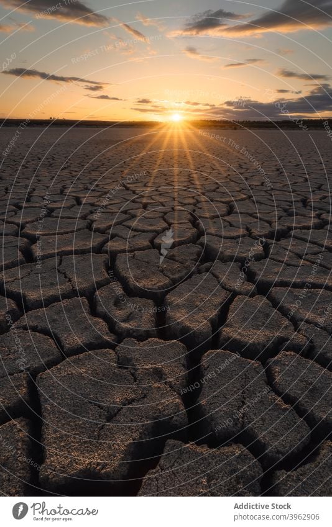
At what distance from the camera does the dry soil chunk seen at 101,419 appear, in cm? 69.5
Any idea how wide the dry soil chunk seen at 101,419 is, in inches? 9.4
